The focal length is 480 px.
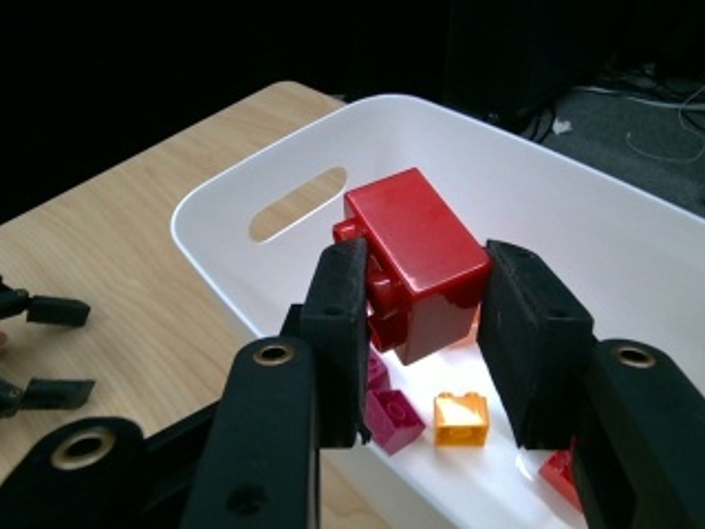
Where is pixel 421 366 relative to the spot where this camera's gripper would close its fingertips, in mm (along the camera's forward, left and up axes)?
(228, -33, -67)

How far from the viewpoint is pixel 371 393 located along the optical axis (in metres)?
0.295

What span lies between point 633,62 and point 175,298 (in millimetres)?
2049

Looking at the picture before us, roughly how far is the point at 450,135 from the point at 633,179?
1.395 m

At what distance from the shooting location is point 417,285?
9.3 cm

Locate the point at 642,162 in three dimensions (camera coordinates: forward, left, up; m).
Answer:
(1.476, -0.936, 0.331)

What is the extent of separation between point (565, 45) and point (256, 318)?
162.7cm

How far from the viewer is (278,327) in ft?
1.175

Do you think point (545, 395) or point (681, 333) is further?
point (681, 333)

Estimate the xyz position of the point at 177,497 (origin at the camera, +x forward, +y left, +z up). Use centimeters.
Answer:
(6.2, 2.2, -2.9)

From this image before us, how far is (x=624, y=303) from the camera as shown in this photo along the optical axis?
0.268 m

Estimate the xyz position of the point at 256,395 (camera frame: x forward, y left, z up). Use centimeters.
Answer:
(6.2, 1.2, -1.7)

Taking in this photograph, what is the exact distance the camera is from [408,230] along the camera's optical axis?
4.20 inches

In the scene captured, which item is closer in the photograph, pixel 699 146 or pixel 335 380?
pixel 335 380

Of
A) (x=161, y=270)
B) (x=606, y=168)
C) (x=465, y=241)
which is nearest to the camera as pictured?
(x=465, y=241)

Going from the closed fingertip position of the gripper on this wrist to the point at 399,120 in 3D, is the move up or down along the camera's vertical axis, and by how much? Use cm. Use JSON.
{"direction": "up", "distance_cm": 10.5}

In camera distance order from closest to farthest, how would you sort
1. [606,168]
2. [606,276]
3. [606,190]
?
[606,190] < [606,276] < [606,168]

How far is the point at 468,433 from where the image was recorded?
0.285m

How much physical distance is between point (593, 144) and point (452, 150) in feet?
4.909

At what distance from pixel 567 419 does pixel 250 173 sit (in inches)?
9.74

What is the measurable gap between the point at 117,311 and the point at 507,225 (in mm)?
326

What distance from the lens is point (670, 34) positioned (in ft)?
5.405

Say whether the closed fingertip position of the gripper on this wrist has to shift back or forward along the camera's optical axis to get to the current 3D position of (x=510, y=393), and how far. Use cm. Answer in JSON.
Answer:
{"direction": "back", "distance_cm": 2.7}

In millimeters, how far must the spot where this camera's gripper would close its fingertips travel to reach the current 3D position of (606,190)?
180

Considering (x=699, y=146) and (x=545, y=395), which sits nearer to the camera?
(x=545, y=395)

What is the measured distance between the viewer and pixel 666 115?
1626 mm

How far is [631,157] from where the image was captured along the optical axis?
4.900 feet
